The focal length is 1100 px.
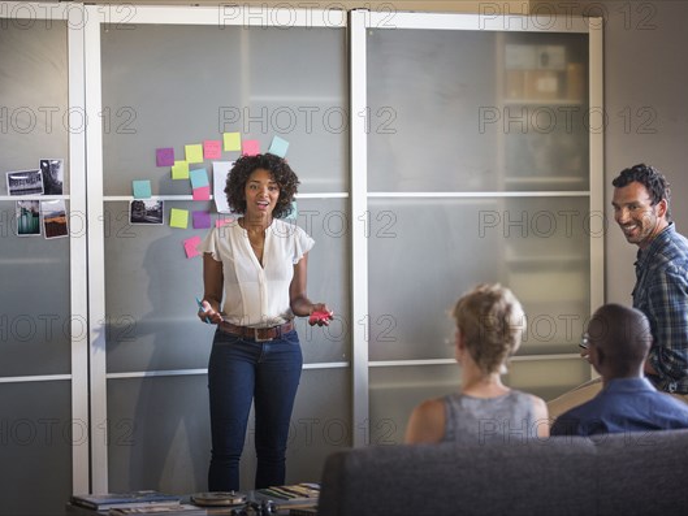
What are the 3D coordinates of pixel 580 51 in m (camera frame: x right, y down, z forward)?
(1.12, -0.98, 5.22)

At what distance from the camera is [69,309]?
469 centimetres

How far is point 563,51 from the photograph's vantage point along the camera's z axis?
5.20m

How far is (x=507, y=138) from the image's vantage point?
5.13 m

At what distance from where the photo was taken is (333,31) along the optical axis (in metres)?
4.94

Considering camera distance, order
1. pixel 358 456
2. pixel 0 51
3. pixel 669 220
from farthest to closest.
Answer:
pixel 0 51 > pixel 669 220 > pixel 358 456

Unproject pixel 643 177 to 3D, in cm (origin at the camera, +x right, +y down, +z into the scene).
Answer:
(98, -26, 360)

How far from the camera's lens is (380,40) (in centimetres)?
496

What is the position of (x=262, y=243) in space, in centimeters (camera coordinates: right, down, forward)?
(-32, -6, 435)

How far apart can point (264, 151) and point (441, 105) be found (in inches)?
33.3

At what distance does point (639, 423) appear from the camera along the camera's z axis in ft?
8.77

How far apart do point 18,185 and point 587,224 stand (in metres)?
2.59

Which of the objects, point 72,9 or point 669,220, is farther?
point 72,9

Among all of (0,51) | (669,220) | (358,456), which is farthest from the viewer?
(0,51)

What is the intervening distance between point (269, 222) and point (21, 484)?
1575 mm

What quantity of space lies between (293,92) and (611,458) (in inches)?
114

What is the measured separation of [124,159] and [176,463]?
4.41ft

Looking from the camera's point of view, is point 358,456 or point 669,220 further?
point 669,220

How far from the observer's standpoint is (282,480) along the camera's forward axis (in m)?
4.28

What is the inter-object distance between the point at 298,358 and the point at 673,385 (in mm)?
1490

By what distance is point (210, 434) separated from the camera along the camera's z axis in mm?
4864

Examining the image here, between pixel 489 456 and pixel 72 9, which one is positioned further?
pixel 72 9

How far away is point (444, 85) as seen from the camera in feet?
16.6
